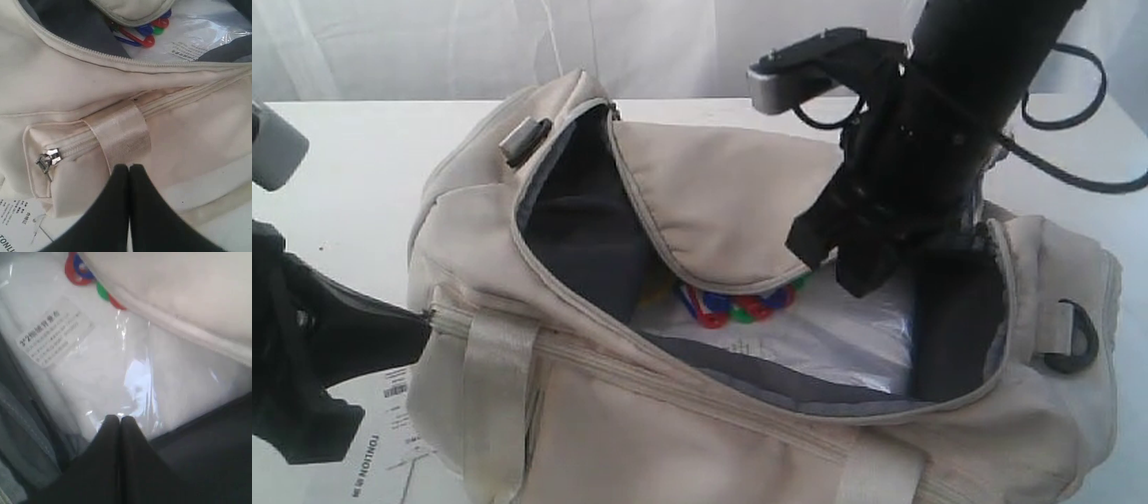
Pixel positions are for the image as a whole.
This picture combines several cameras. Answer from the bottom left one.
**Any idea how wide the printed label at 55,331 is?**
Close to 1.3 in.

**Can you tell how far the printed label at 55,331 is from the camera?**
Somewhere near 7.6 in.

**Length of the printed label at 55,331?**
It measures roughly 2.0 in.

